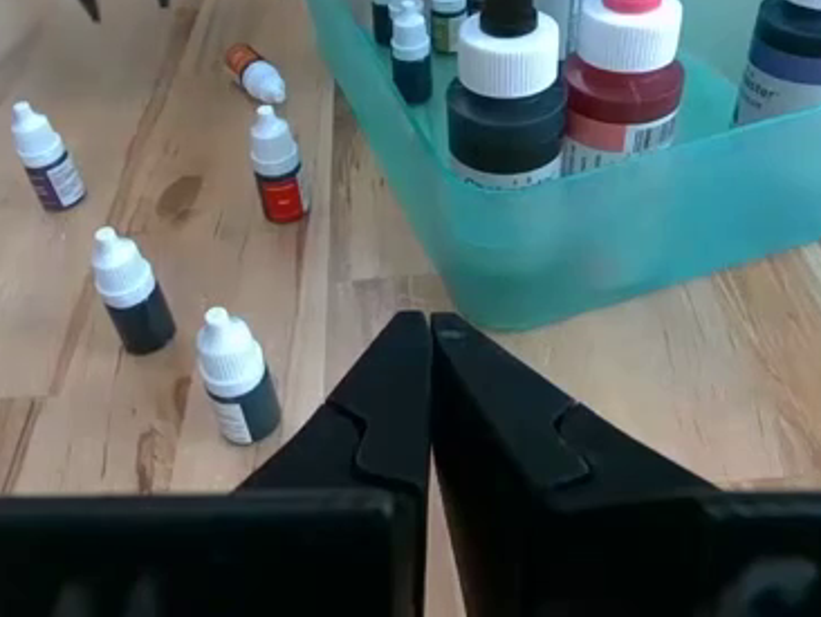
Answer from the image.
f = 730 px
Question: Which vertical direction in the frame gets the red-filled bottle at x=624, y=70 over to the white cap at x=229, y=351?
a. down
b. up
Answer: a

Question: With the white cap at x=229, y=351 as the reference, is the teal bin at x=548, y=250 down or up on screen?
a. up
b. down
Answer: a

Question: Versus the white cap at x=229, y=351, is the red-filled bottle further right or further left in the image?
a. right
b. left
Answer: a

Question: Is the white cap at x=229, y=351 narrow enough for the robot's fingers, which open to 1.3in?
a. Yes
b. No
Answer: a

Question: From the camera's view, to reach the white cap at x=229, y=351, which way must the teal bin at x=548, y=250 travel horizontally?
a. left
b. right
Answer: a

